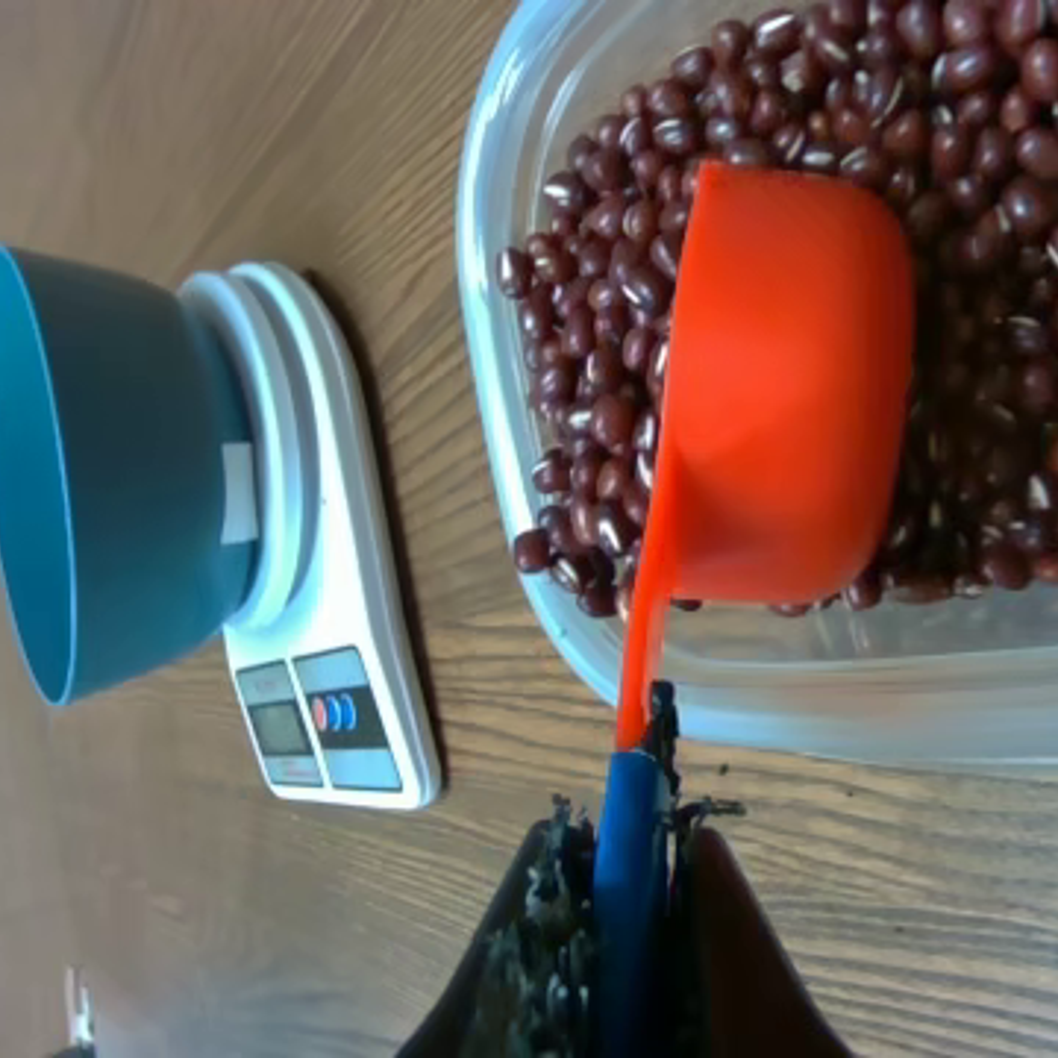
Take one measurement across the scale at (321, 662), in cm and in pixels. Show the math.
Actual size ≈ 21.4 cm
Edges: (241, 264), (352, 803)
Apparent size = √((352 - 241)² + (803 - 264)²) = 550 px
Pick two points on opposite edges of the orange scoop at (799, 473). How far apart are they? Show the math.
Actual size ≈ 2.9 cm
Edges: (656, 453), (891, 487)
Apparent size = √((891 - 656)² + (487 - 453)²) = 237 px
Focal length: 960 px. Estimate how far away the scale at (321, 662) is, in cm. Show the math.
Distance = focal length · actual size / apparent size = 960 · 21.4 / 550 = 37.4 cm
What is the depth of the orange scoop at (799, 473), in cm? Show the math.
Distance = focal length · actual size / apparent size = 960 · 2.9 / 237 = 11.7 cm
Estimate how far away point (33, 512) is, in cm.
41.2
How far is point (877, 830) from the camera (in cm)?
20.3
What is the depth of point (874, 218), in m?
0.118
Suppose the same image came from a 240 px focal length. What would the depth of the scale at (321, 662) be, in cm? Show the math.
Distance = focal length · actual size / apparent size = 240 · 21.4 / 550 = 9.3 cm
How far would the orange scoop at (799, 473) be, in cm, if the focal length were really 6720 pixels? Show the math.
Distance = focal length · actual size / apparent size = 6720 · 2.9 / 237 = 82.2 cm
